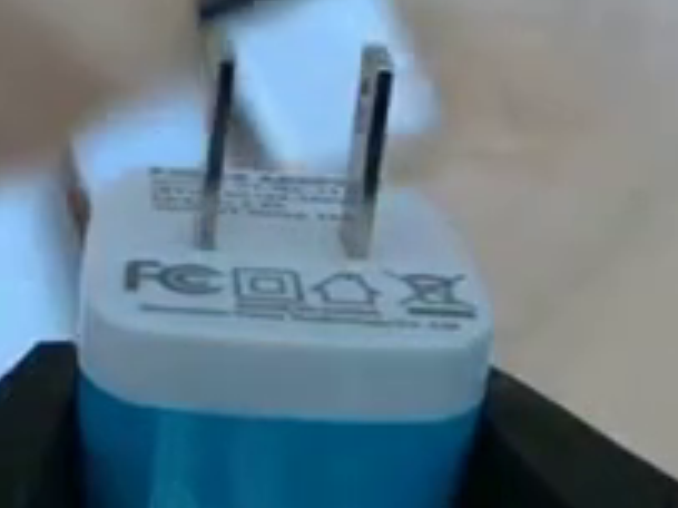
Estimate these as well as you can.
Query: The spot at (642, 269) or the cyan-and-white plug cube seen at (272, 476), which one's closer?
Result: The cyan-and-white plug cube seen at (272, 476) is closer.
Query: Measure how far the cyan-and-white plug cube seen at (272, 476) and the spot at (522, 128) are from each other. Answer in millimeters. A rough figure will do.
Result: That's roughly 137 millimeters.
Query: Camera distance of the spot at (5, 78), in millimeters? A rough figure will do.
Result: Roughly 199 millimeters from the viewpoint.
Query: How far does the spot at (642, 269) sit from the spot at (495, 132), in millimeters? A rough figure will do.
Result: I'd say 38 millimeters.
